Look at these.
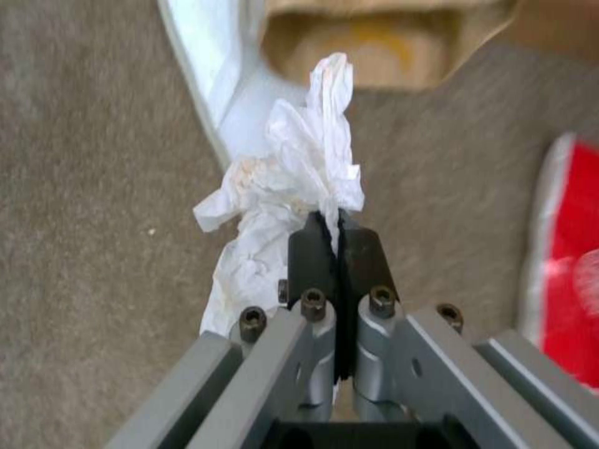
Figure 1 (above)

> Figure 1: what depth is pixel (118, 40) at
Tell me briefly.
Depth: 24.2 cm.
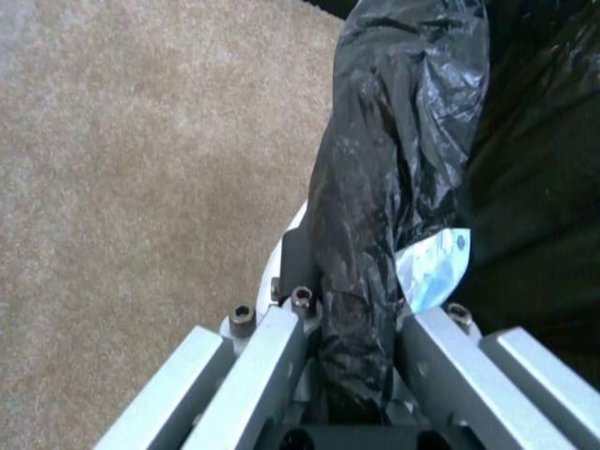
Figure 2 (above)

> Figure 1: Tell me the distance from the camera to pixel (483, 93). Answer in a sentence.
The camera is 27.3 cm from pixel (483, 93).
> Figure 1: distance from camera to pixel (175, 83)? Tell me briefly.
About 24.5 cm.
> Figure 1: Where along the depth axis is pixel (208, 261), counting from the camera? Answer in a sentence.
That's 23.8 cm.
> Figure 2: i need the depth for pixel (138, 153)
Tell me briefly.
42.9 cm.
